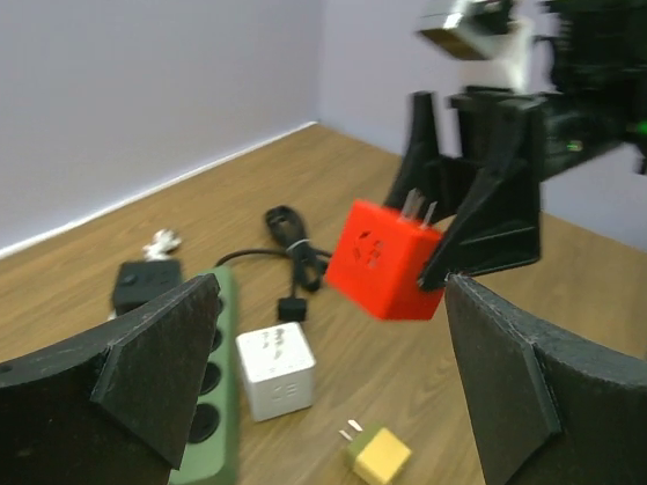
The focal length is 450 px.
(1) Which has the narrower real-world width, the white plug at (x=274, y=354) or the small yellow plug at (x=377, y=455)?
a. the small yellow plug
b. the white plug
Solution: a
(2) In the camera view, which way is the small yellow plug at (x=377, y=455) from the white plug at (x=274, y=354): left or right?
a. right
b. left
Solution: a
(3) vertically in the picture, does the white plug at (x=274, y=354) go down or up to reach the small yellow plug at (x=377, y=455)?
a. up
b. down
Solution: b
